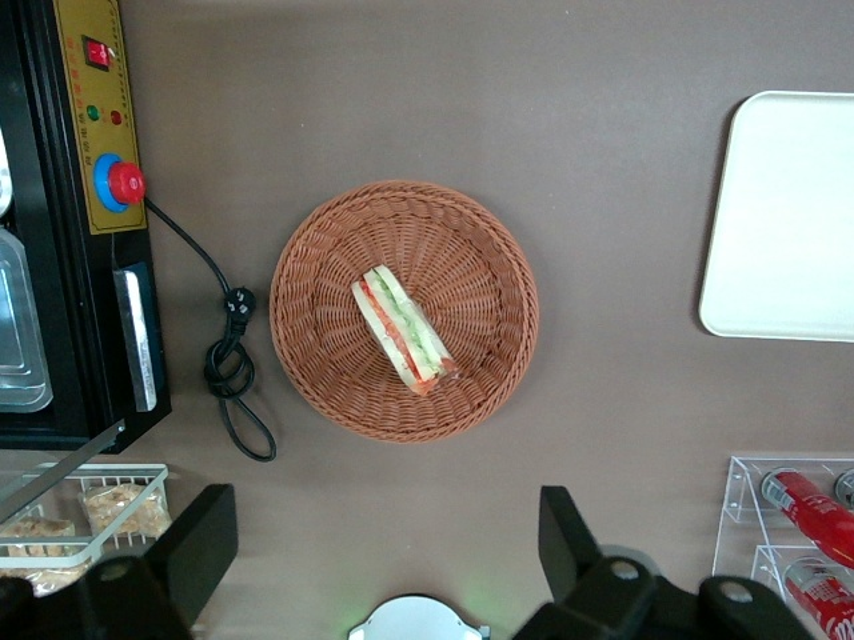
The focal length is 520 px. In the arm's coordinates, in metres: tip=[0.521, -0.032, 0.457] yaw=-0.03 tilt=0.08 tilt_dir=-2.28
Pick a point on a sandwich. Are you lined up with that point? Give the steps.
Sandwich: at (407, 339)
Spot straight below the gripper: (436, 285)
Gap right in the image: about -0.027 m
Gap up in the image: about -0.042 m
Image right, in the arm's axes = (cos(yaw), sin(yaw)) = (cos(-0.03), sin(-0.03)) = (1.000, -0.030)
Image up, in the arm's axes = (-sin(yaw), cos(yaw)) = (0.030, 1.000)
Move = gap right * image right + gap up * image up = -0.027 * (1.000, -0.030) + (-0.042) * (0.030, 1.000) = (-0.028, -0.041) m
Goal = tip + move = (0.521, -0.032) + (-0.028, -0.041) = (0.493, -0.073) m
Distance to move = sqrt((-0.028)^2 + (-0.041)^2) = 0.050 m
Lined up (within 0.02 m)? 0.050 >= 0.02, so no
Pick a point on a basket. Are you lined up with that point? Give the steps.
Basket: at (461, 266)
Spot straight below the gripper: (436, 285)
Gap right in the image: about 0.027 m
Gap up in the image: about 0.023 m
Image right, in the arm's axes = (cos(yaw), sin(yaw)) = (cos(-0.03), sin(-0.03)) = (1.000, -0.030)
Image up, in the arm's axes = (-sin(yaw), cos(yaw)) = (0.030, 1.000)
Move = gap right * image right + gap up * image up = 0.027 * (1.000, -0.030) + 0.023 * (0.030, 1.000) = (0.028, 0.022) m
Goal = tip + move = (0.521, -0.032) + (0.028, 0.022) = (0.549, -0.010) m
Distance to move = sqrt(0.028^2 + 0.022^2) = 0.036 m
Lined up (within 0.02 m)? 0.036 >= 0.02, so no
